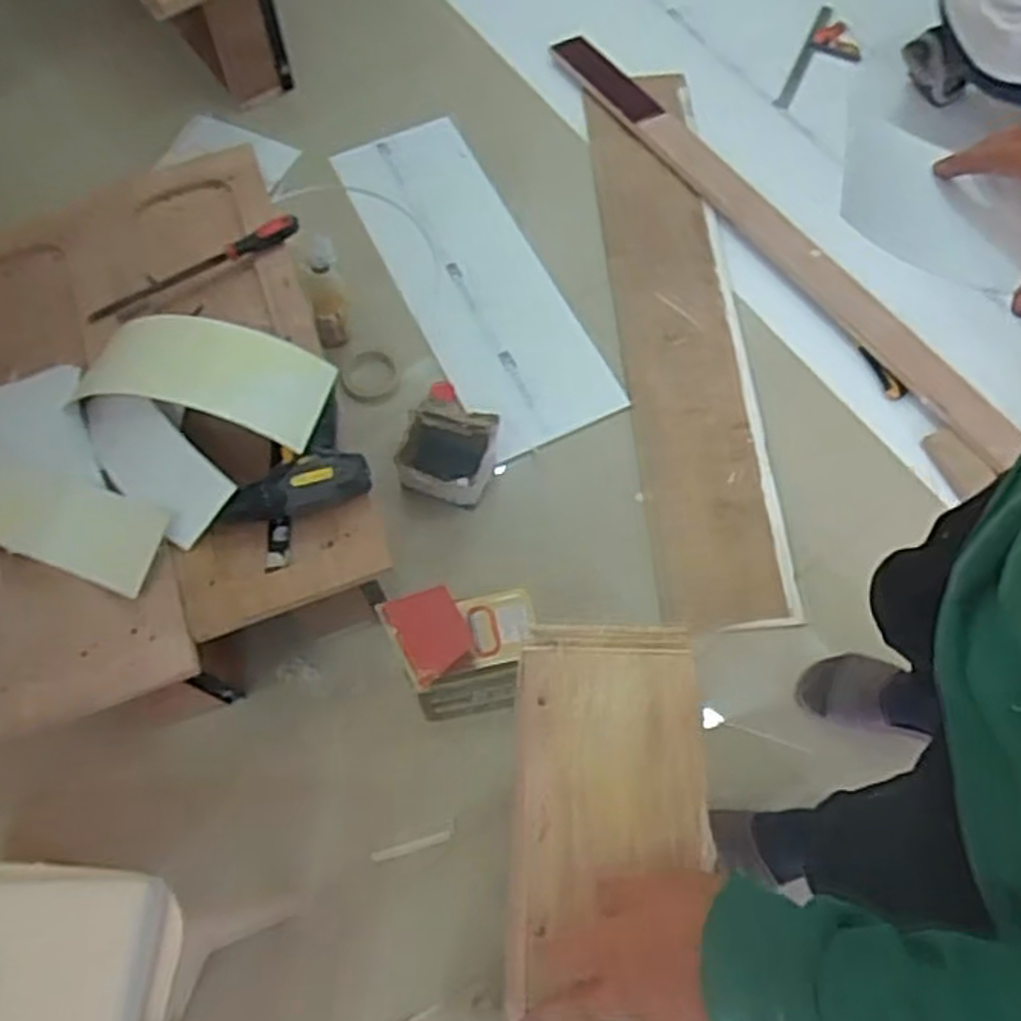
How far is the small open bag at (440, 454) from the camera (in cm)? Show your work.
Edge pixels: (400, 442), (496, 465)
Physical size ≈ 15.0 cm
Size in pixels = √((496 − 400)² + (465 − 442)²) = 99 px
Focal length ≈ 880 px
Distance from the camera = focal length × physical size ÷ size in pixels = 880 × 15.0 ÷ 99 = 133.3 cm
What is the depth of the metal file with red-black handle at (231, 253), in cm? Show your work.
Edge pixels: (88, 322), (298, 219)
Physical size ≈ 31.7 cm
Size in pixels = √((298 − 88)² + (322 − 219)²) = 234 px
Distance from the camera = focal length × physical size ÷ size in pixels = 880 × 31.7 ÷ 234 = 119.2 cm
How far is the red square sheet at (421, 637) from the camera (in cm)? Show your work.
Edge pixels: (391, 599), (433, 684)
Physical size ≈ 11.0 cm
Size in pixels = √((433 − 391)² + (684 − 599)²) = 95 px
Distance from the camera = focal length × physical size ÷ size in pixels = 880 × 11.0 ÷ 95 = 101.9 cm
